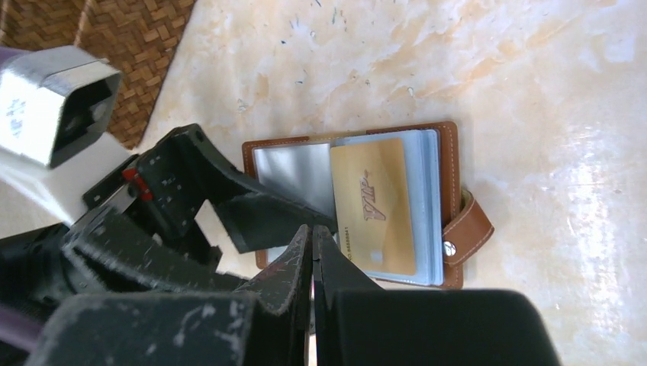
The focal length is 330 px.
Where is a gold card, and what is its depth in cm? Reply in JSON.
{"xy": [367, 164], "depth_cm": 21.2}
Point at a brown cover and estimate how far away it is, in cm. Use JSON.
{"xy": [468, 229], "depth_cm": 18.8}
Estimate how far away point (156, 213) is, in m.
0.183
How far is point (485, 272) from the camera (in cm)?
20.3
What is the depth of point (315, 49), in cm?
23.9
